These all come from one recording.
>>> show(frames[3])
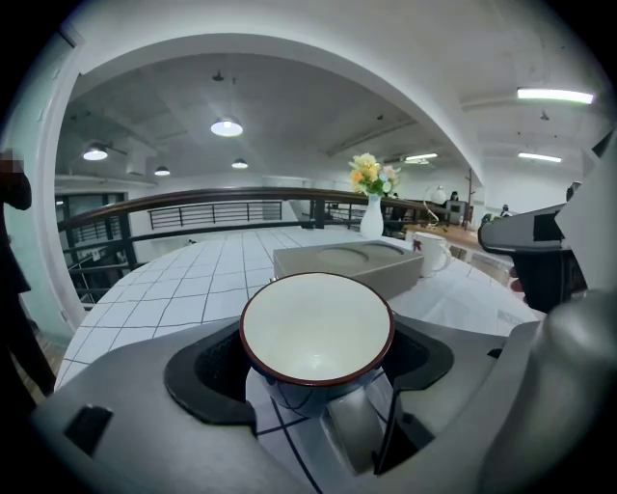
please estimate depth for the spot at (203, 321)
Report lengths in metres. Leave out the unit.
0.15
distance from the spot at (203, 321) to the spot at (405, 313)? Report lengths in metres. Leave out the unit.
0.27
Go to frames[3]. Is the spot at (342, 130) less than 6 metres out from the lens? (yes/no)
Yes.
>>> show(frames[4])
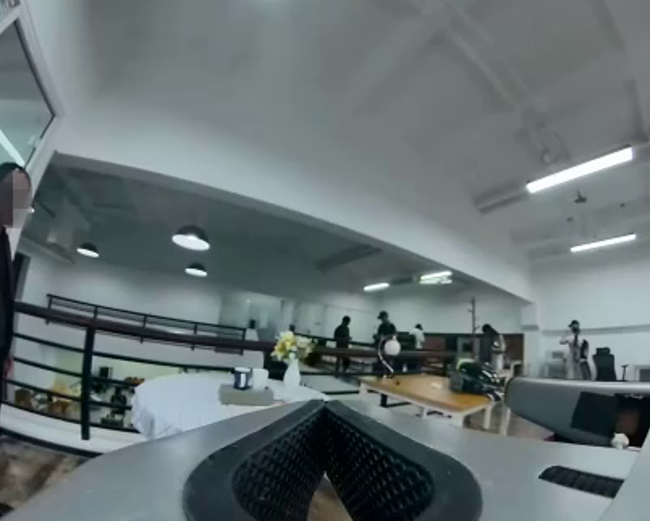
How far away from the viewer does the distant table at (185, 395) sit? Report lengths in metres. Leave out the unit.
0.91
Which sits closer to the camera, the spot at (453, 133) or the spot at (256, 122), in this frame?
spot at (256, 122)
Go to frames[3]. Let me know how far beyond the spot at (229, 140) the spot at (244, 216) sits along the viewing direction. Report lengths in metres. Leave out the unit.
1.54
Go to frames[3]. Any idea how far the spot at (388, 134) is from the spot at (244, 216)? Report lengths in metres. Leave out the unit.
5.65
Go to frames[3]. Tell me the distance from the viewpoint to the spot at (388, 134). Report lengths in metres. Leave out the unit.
3.48
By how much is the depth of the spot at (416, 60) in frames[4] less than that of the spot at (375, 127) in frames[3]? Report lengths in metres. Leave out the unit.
1.32
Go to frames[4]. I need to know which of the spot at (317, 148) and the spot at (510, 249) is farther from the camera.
spot at (510, 249)
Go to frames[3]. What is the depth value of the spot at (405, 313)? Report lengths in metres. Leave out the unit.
0.18
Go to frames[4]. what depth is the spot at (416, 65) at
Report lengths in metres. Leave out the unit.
2.09
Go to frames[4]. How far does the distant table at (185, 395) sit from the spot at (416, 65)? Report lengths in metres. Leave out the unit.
3.25
